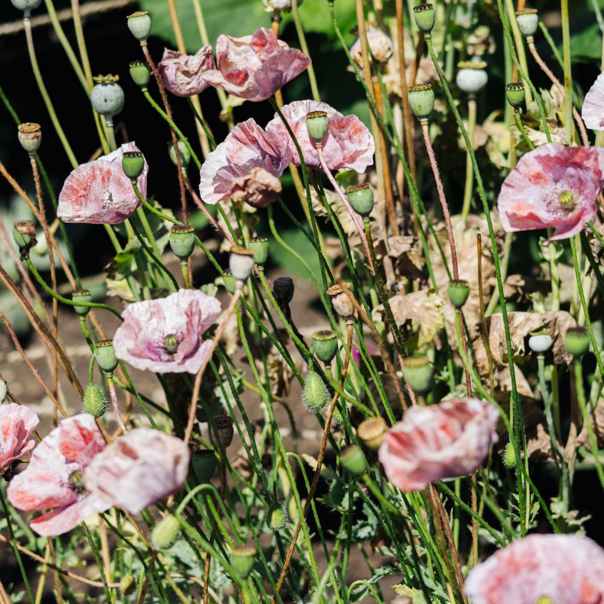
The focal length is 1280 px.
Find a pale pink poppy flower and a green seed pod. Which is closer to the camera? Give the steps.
Pale pink poppy flower: at (438, 442), depth ≈ 57.8 cm
Green seed pod: at (314, 393), depth ≈ 73.1 cm
Compare the depths: 57.8 < 73.1
Answer: pale pink poppy flower
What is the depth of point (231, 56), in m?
0.745
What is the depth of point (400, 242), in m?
0.998
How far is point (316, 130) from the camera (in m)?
0.698
